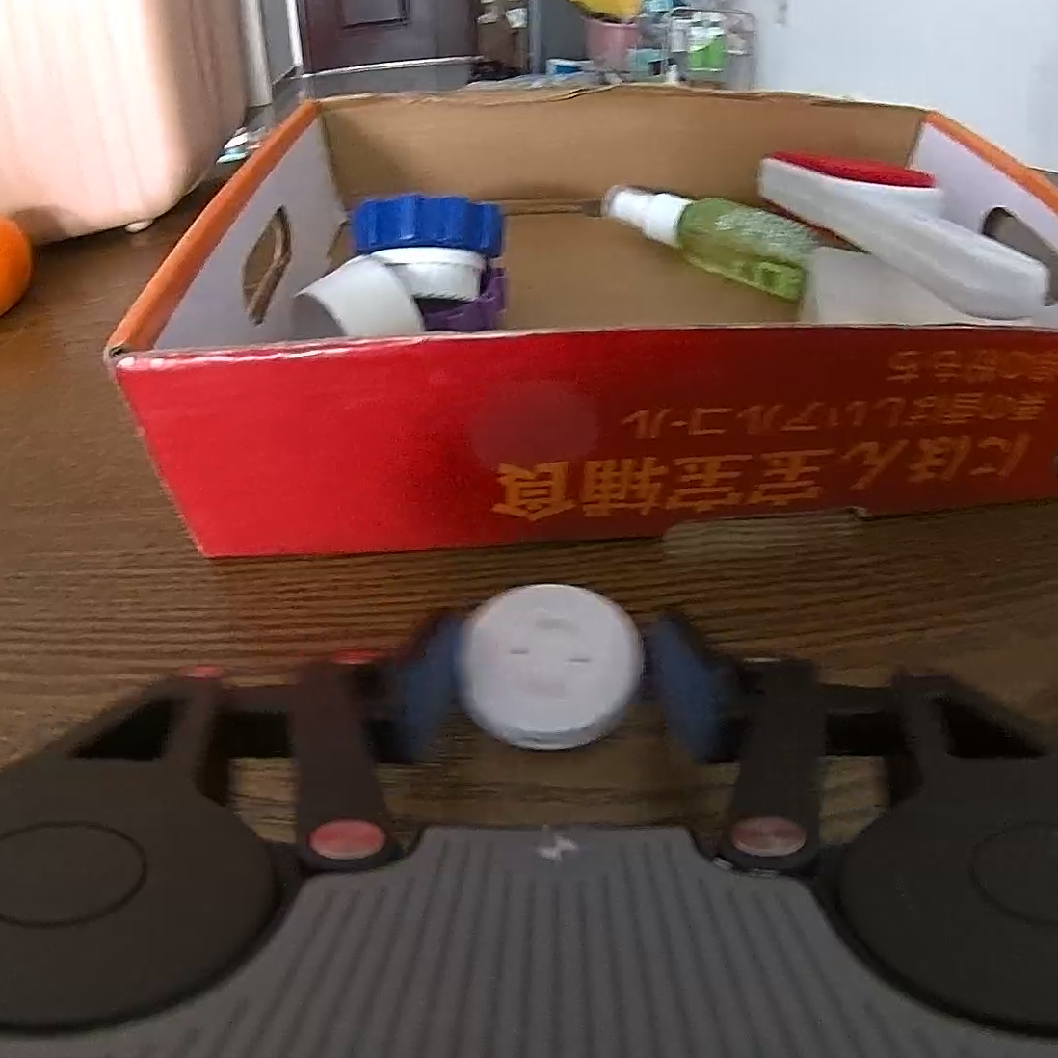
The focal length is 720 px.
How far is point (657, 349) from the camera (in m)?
0.149
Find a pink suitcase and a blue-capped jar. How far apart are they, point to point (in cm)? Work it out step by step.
Pink suitcase: pixel (64, 20), depth ~ 26.3 cm
Blue-capped jar: pixel (411, 221), depth ~ 22.5 cm
Difference across the image ~ 26.5 cm
Depth difference = 26.3 - 22.5 = 3.8 cm
Distance = sqrt(difference across the image**2 + depth difference**2) = sqrt(26.5**2 + 3.8**2) = 26.8 cm
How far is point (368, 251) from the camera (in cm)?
23.6
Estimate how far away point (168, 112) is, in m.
0.321
